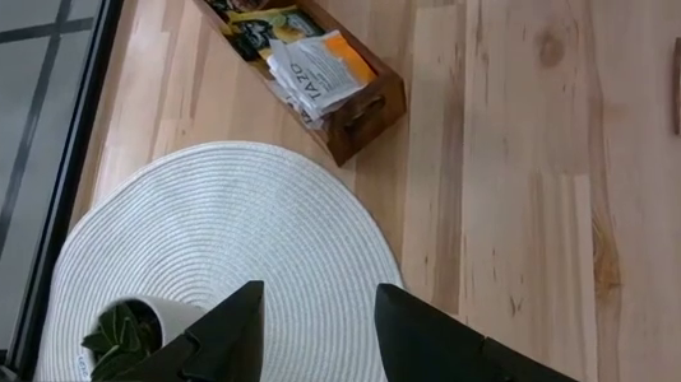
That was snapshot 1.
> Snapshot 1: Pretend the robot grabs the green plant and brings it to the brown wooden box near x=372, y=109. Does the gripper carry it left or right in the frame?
right
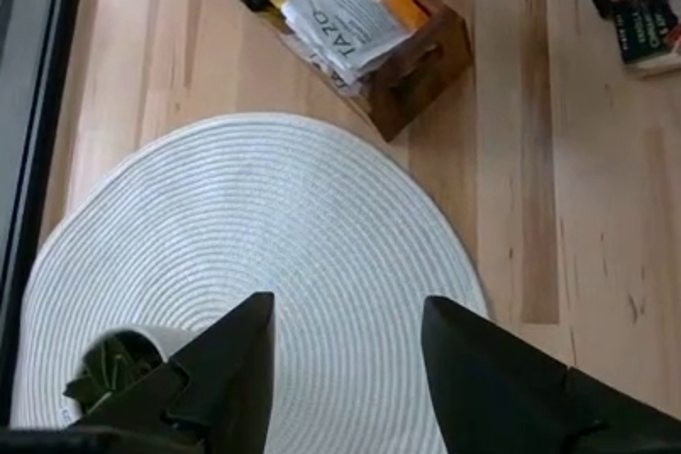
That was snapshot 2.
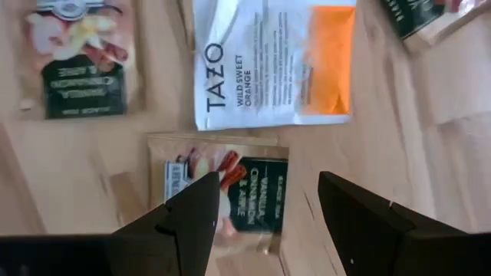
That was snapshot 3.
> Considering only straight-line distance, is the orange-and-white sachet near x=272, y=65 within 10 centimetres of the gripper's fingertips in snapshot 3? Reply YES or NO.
YES
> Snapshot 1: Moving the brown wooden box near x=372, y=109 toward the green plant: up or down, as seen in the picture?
down
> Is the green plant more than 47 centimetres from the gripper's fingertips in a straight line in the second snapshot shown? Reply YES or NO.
NO
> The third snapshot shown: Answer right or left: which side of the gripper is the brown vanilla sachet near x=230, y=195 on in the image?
left
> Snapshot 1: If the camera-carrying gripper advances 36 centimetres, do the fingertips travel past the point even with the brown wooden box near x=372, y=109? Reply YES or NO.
YES
